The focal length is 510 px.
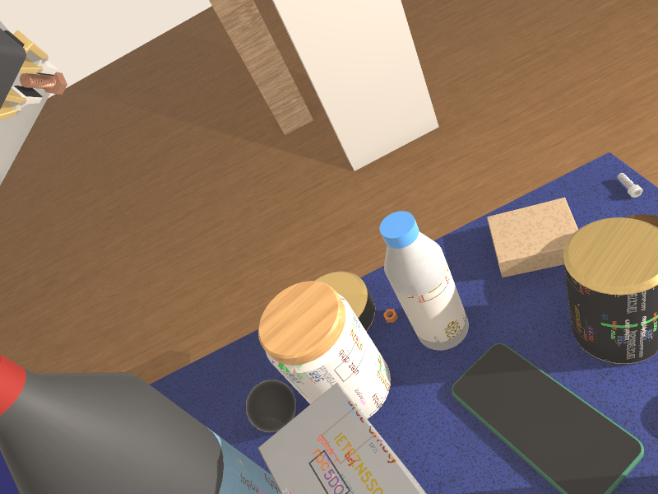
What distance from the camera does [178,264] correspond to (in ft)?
6.819

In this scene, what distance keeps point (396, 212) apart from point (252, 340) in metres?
0.279

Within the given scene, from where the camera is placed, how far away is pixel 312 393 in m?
0.446

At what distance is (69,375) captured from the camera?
0.283 m

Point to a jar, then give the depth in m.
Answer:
[323, 346], 0.409 m

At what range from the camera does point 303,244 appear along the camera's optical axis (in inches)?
73.11

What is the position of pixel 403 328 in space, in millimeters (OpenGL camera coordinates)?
(79, -87, -544)

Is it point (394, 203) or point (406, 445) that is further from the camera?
point (394, 203)

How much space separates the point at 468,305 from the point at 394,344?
0.087m

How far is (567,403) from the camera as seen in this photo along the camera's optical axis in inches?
16.70

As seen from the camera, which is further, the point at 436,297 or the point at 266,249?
the point at 266,249

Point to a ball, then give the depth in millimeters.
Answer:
(271, 406), 492 millimeters

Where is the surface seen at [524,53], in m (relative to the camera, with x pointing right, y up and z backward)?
(0.800, 0.793, -2.095)

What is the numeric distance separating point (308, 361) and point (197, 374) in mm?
255

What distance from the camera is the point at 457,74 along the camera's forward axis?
2.184 meters

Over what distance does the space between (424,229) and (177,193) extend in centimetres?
131.9

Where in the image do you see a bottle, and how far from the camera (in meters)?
[423, 283], 0.435 meters

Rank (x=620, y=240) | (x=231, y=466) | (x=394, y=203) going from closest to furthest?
1. (x=231, y=466)
2. (x=620, y=240)
3. (x=394, y=203)

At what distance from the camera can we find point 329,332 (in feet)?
1.345

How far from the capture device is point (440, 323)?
0.478 meters

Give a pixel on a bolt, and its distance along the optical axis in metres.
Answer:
(44, 82), 0.595 metres
